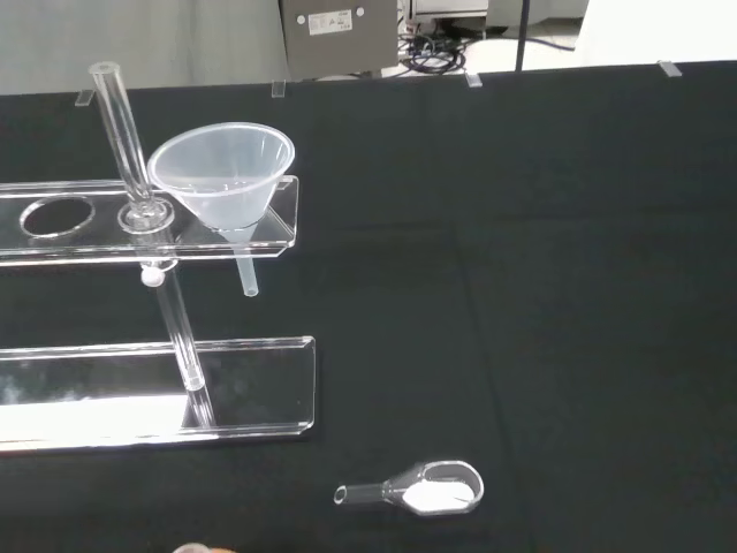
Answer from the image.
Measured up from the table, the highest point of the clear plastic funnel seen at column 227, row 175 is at 22.4cm.
